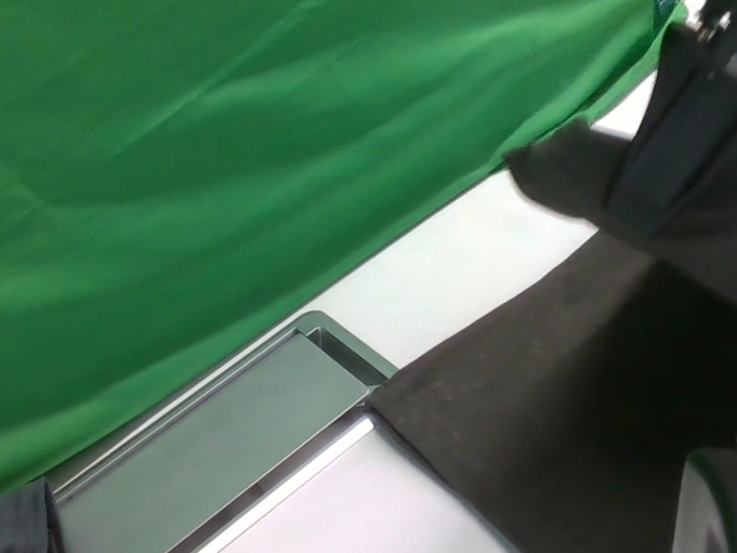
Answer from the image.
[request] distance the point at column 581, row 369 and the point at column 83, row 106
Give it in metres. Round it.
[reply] 0.32 metres.
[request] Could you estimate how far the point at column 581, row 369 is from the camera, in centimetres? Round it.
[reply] 56 centimetres.
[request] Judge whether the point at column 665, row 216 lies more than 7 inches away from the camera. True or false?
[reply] True.
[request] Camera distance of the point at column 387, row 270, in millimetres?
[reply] 685 millimetres.
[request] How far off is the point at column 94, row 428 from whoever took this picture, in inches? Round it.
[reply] 24 inches.
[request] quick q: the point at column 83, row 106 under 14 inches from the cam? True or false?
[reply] False.
